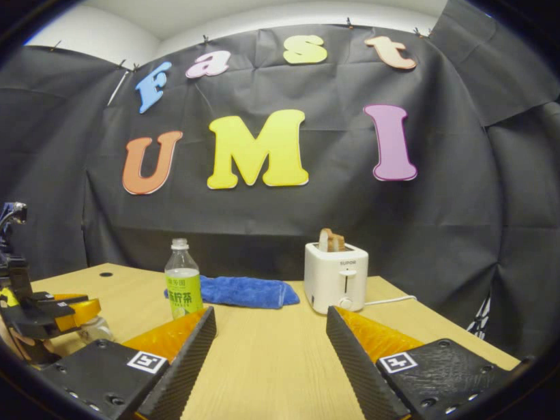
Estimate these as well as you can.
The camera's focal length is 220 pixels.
Q: How far is the surface at (379, 86) from where the picture was taken?
A: I'd say 64.0 cm.
Q: What distance separates the surface at (250, 165) from the camera?
A: That's 72.3 cm.
Q: How far away does the surface at (232, 193) sit from the point where this was shot?
A: The surface at (232, 193) sits about 72.8 cm away.
